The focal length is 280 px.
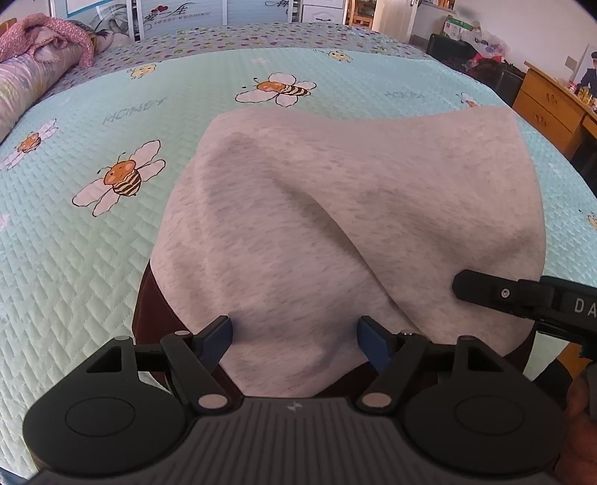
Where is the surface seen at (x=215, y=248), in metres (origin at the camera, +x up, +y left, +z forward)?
(0.003, 0.039, 0.136)

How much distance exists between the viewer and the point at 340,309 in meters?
0.139

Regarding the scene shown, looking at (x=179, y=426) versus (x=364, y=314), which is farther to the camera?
(x=364, y=314)

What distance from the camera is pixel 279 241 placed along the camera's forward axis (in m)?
0.135

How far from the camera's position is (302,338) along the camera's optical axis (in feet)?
0.448

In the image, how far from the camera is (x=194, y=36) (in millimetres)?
854

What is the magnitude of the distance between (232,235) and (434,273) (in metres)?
0.107

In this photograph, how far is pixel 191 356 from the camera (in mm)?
82

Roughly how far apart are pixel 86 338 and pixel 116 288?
5.3 cm

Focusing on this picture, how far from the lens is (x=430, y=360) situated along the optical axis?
85 mm

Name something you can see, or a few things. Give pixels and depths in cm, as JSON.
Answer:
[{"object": "bed", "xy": [75, 243], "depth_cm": 23.3}]

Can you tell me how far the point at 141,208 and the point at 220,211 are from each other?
18.5 cm

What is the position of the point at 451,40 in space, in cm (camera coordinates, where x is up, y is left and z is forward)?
(141.0, -103.4, 119.9)

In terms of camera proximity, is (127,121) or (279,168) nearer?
(279,168)

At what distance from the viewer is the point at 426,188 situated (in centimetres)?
13.0

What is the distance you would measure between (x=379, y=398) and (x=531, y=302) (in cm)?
10.3

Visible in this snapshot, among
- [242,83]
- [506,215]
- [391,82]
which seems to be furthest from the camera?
[391,82]

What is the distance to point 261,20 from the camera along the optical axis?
161.1cm
